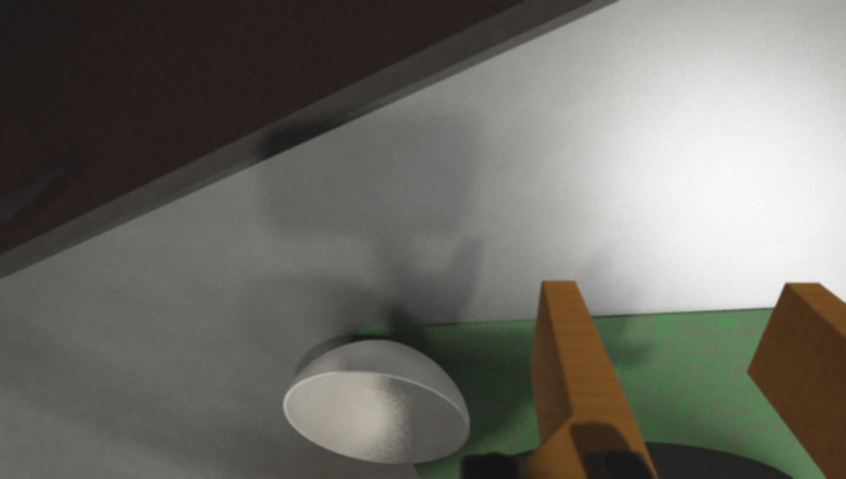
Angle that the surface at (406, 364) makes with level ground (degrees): 71
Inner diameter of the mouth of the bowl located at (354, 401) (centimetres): 8
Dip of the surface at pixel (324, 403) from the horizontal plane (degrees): 54
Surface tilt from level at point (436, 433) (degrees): 64
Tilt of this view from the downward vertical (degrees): 43
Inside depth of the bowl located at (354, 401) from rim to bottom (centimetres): 3
